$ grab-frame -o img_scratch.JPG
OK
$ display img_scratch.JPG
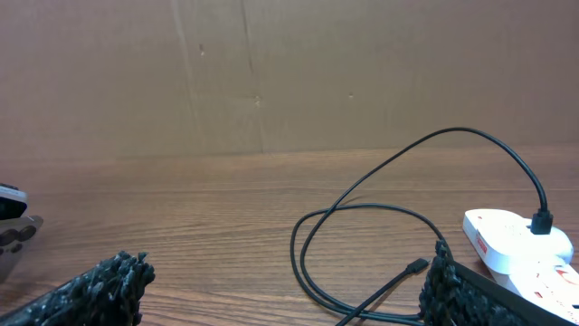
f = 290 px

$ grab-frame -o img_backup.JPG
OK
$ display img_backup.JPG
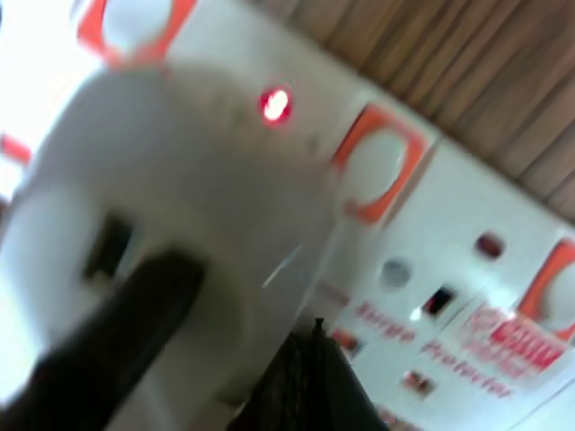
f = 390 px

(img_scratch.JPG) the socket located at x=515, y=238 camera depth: 272 millimetres
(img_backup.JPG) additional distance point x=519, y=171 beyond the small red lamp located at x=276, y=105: 21 millimetres
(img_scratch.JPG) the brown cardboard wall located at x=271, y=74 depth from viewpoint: 591 millimetres
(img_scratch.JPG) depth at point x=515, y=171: 473 millimetres
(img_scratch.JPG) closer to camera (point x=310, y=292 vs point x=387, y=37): point x=310, y=292
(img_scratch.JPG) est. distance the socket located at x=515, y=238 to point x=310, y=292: 203 millimetres
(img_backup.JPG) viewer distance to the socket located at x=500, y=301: 86 millimetres
